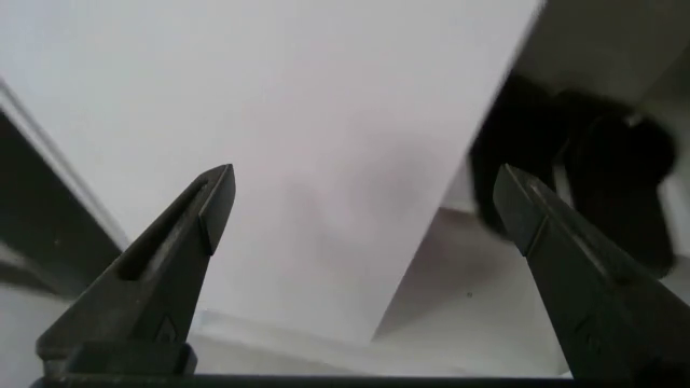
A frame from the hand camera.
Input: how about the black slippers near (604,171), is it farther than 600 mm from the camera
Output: No
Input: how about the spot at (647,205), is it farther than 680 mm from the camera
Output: No
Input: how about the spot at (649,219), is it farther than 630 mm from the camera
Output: No
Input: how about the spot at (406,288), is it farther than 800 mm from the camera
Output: No
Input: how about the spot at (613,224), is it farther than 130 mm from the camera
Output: Yes
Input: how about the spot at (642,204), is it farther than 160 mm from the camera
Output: Yes
